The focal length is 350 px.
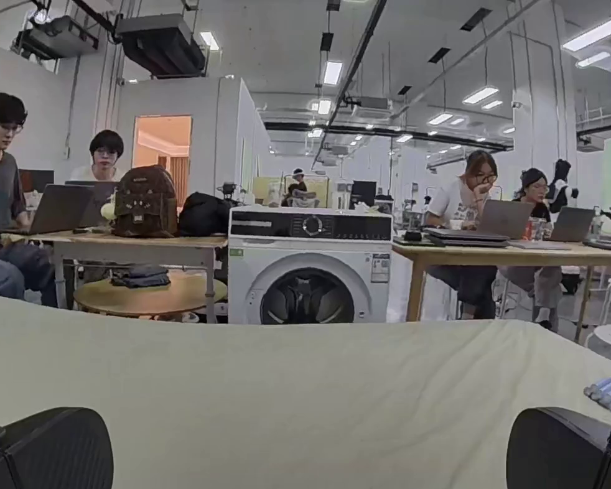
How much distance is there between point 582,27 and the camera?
490.1 cm

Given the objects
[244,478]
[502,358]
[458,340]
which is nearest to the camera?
[244,478]

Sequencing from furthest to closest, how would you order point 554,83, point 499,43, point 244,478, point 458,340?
1. point 499,43
2. point 554,83
3. point 458,340
4. point 244,478

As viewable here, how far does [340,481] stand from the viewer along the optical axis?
333 mm

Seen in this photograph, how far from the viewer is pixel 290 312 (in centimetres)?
136.5

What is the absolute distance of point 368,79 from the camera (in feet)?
25.43

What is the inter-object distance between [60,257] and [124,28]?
4.56 metres

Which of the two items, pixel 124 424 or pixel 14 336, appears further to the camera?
pixel 14 336

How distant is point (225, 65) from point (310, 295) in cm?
741.4

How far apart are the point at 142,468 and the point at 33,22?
6245 millimetres

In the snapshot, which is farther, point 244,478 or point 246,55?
point 246,55

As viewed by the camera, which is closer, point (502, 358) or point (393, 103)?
point (502, 358)

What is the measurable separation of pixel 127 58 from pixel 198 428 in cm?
713.6

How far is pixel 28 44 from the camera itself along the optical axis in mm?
3869

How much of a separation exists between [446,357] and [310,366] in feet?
0.92

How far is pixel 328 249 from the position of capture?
48.24 inches

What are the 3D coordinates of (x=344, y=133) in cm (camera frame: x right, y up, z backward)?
(88.6, 253.5, -779.3)

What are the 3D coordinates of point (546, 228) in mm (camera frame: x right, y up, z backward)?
(1349, 88, -1685)

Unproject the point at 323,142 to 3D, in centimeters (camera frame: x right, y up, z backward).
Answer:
(41.2, 231.0, -776.6)

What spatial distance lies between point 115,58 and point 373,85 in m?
5.71

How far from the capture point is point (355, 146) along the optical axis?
7.85 metres

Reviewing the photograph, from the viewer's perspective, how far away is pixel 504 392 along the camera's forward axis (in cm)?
50.7

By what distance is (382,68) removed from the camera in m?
7.62
